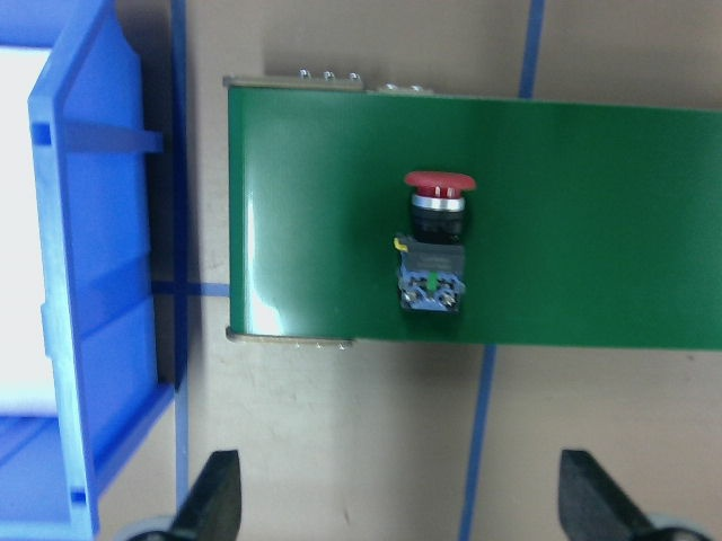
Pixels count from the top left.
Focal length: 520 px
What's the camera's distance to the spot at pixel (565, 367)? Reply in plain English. Along the camera's viewing axis, the spot at pixel (565, 367) is 41.3 cm out.
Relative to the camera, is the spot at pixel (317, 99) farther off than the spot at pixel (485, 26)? no
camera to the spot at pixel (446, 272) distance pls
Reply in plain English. The estimated depth of the spot at pixel (446, 272) from the camera is 30.5 cm.
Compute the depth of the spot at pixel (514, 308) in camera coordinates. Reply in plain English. The scene depth at the spot at pixel (514, 308) is 32.8 cm.
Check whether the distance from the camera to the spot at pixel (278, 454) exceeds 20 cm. yes
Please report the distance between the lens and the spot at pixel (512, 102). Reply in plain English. In this image, the depth of the spot at pixel (512, 102) is roughly 30.0 cm.
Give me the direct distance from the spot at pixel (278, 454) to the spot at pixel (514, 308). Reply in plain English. Straight-line distance, the spot at pixel (278, 454) to the spot at pixel (514, 308): 23.0 cm.
